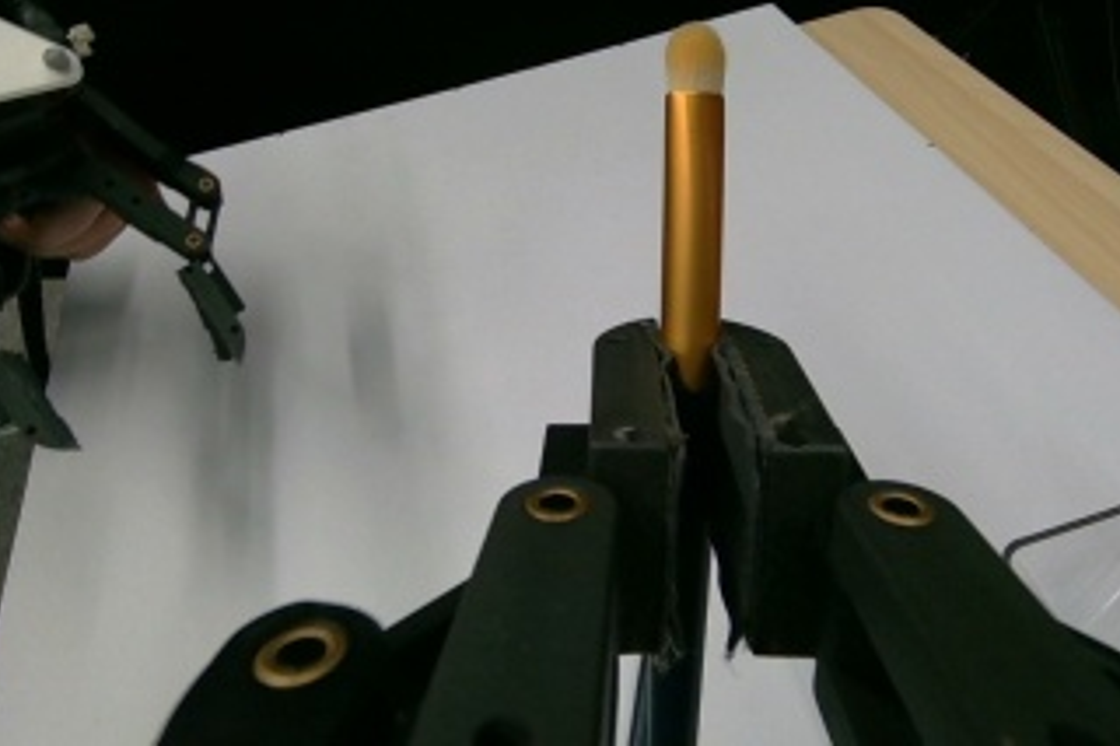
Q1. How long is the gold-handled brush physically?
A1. 1.8 in

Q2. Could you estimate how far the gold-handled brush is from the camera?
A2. 3.6 in

